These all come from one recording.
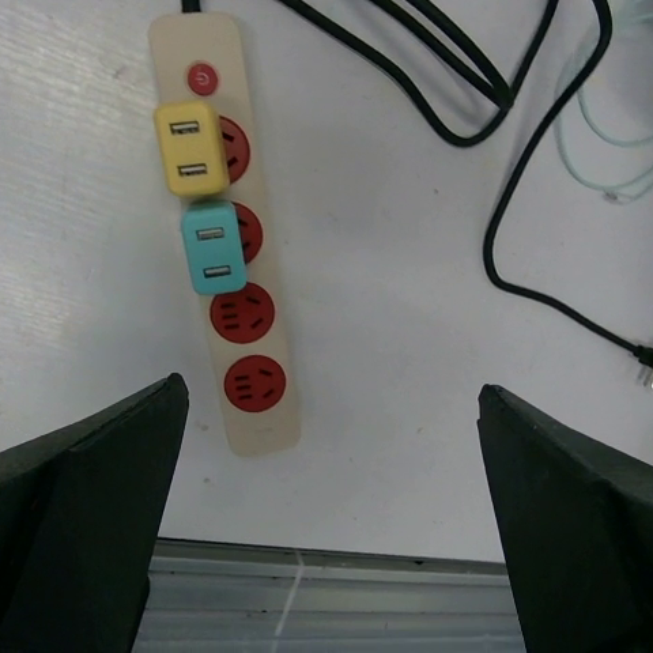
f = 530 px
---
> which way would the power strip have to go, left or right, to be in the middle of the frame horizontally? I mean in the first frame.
Right
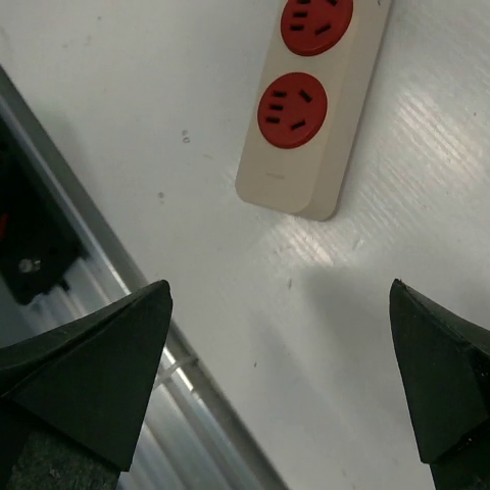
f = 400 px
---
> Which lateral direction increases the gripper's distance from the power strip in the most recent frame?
Left
